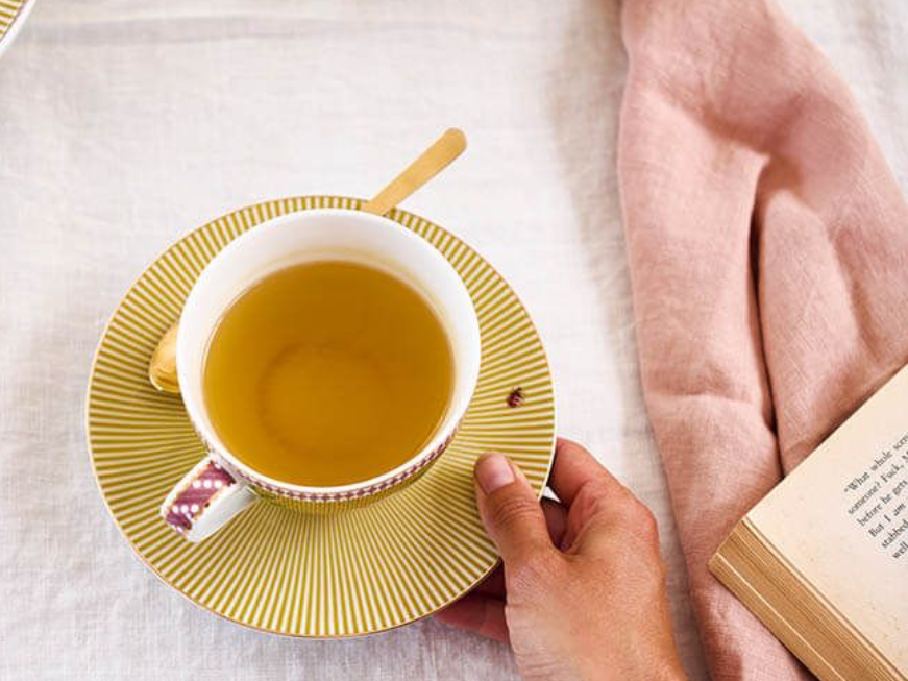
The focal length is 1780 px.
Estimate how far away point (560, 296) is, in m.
0.65
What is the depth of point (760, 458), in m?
0.61
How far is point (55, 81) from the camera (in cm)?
67.7
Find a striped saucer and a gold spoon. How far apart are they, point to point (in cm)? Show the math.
Striped saucer: at (284, 540), depth: about 58.5 cm
Gold spoon: at (374, 207), depth: about 62.4 cm
Offset in the image plane: about 11.8 cm
Depth offset = 62.4 - 58.5 = 3.9 cm
Distance = sqrt(offset in the image plane^2 + depth offset^2) = sqrt(11.8^2 + 3.9^2) = 12.4 cm
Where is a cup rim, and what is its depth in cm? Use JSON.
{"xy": [358, 484], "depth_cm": 55.2}
